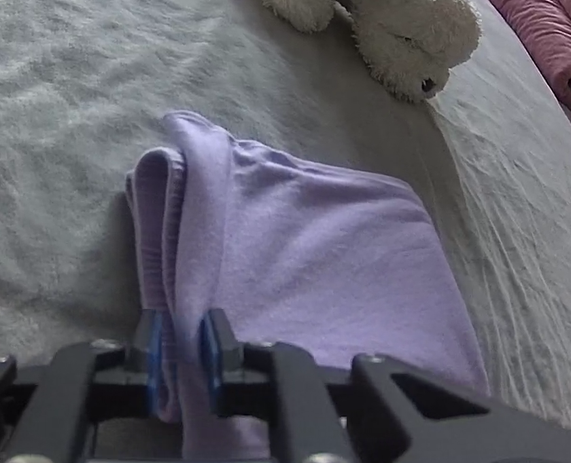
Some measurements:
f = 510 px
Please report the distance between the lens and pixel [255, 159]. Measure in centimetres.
23 cm or so.
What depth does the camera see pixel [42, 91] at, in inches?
About 9 in.
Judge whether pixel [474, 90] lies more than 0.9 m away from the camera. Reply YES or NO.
NO
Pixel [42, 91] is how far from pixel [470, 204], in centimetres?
It comes to 32 cm.
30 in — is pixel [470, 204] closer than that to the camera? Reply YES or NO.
YES
